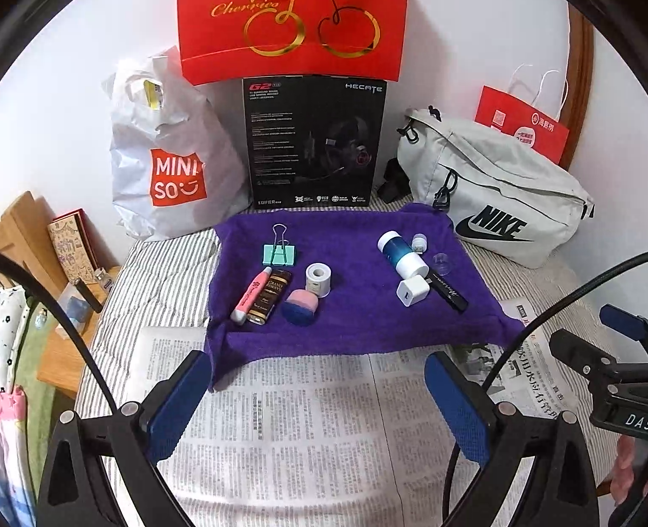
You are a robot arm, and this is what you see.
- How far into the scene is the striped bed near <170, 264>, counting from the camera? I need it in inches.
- approx. 13.5in
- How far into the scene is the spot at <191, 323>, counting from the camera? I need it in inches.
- approx. 10.9in
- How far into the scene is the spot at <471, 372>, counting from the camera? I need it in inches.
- approx. 9.6in
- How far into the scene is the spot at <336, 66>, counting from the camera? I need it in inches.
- approx. 11.1in
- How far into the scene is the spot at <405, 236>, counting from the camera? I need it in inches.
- approx. 15.5in
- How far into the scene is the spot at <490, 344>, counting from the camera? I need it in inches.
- approx. 10.5in
